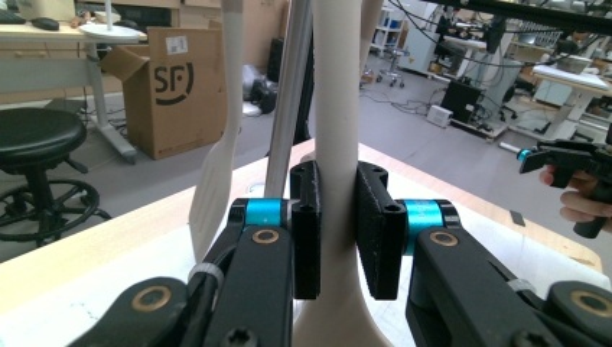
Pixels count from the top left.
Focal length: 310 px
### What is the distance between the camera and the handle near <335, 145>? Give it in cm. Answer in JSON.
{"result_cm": 9.1}

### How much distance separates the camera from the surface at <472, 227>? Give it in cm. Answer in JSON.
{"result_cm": 53.4}

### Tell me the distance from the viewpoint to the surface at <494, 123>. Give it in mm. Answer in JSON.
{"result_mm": 3160}

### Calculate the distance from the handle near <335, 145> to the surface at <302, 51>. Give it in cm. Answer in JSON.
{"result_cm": 15.4}

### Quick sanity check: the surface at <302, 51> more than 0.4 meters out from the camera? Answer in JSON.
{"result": false}

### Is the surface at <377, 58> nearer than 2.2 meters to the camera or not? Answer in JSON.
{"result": false}

